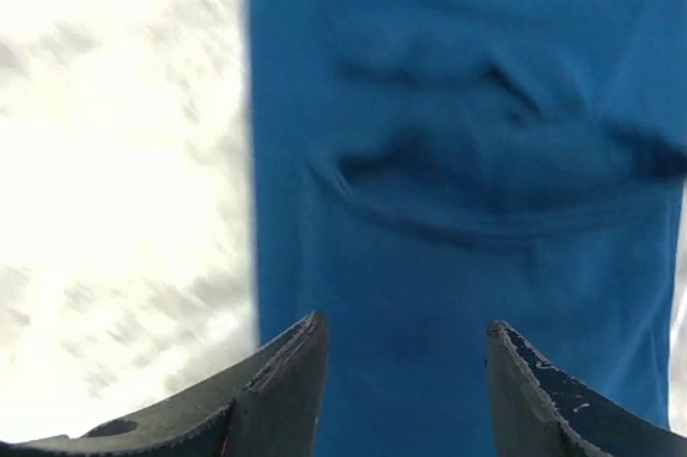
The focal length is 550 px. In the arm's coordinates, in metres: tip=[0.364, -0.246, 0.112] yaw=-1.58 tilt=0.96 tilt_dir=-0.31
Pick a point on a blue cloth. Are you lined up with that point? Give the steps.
Blue cloth: at (472, 89)
Spot straight below the gripper: (329, 308)
Gap right in the image ≈ 0.065 m
Gap up in the image ≈ 0.103 m
Image right, in the arm's axes = (cos(yaw), sin(yaw)) = (cos(-1.58), sin(-1.58)) = (-0.009, -1.000)
Image up, in the arm's axes = (-sin(yaw), cos(yaw)) = (1.000, -0.009)
Move = gap right × image right + gap up × image up = 0.065 × (-0.009, -1.000) + 0.103 × (1.000, -0.009) = (0.102, -0.066) m
Goal = tip + move = (0.364, -0.246) + (0.102, -0.066) = (0.466, -0.312) m
Distance to move = √(0.102² + (-0.066)²) = 0.121 m
Lined up (within 0.02 m)? 0.121 ≥ 0.02, so no
